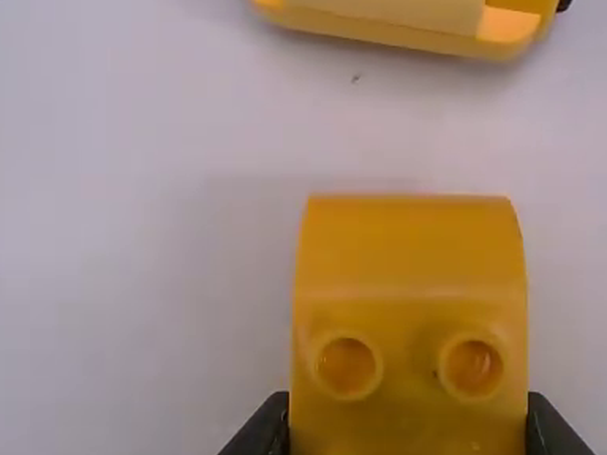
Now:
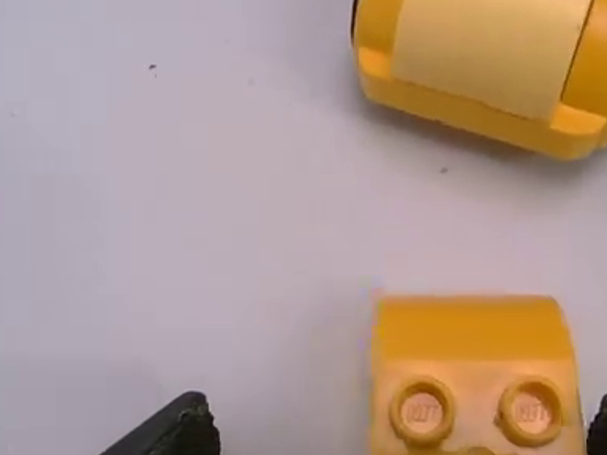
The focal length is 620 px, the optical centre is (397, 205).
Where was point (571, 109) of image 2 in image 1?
[499, 11]
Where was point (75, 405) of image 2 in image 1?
[53, 388]
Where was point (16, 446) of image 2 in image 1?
[11, 435]
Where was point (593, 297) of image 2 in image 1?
[545, 188]
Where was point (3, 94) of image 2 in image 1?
out of view
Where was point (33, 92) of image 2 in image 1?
out of view
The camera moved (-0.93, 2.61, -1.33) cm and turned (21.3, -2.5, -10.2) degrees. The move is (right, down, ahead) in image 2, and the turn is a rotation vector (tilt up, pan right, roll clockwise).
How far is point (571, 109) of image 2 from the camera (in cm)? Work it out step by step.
In image 1: (499, 11)
Lens distortion: small
Corrected for the turn = (499, 11) rotated by (-21.3, 2.5, 10.2) degrees = (534, 268)
Disparity in y = 268 − 109 = 159 px
Pixels from centre = 268 − 205 = 63 px
Depth = (focal length × move down − pixels from centre × move ahead) ÷ disparity = (620 × 2.61 − 63 × (-1.33)) ÷ 159 = (1618.2 − (-83.79)) ÷ 159 = 1701.99 ÷ 159 = 10.7 cm
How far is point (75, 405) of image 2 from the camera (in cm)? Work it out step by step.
In image 1: (53, 388)
Lens distortion: small
Corrected for the turn = (53, 388) rotated by (-21.3, 2.5, 10.2) degrees = (-24, 594)
Disparity in y = 594 − 405 = 189 px
Pixels from centre = 594 − 205 = 389 px
Depth = (focal length × move down − pixels from centre × move ahead) ÷ disparity = (620 × 2.61 − 389 × (-1.33)) ÷ 189 = (1618.2 − (-517.37)) ÷ 189 = 2135.57 ÷ 189 = 11.3 cm
